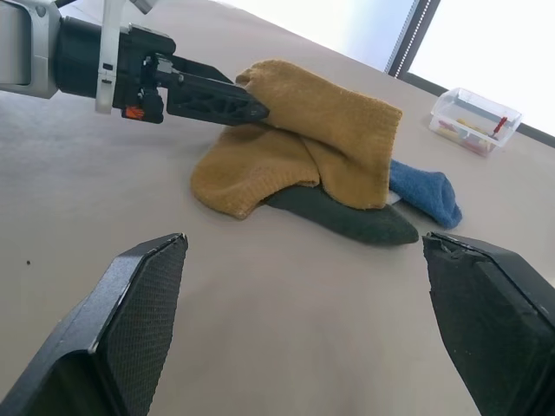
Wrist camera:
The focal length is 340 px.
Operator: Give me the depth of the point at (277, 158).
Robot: 26.6 cm
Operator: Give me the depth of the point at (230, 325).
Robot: 17.4 cm
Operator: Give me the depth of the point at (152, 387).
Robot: 7.4 cm
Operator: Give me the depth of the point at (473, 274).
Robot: 7.4 cm
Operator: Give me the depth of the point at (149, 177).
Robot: 25.3 cm
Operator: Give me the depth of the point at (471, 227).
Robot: 29.6 cm
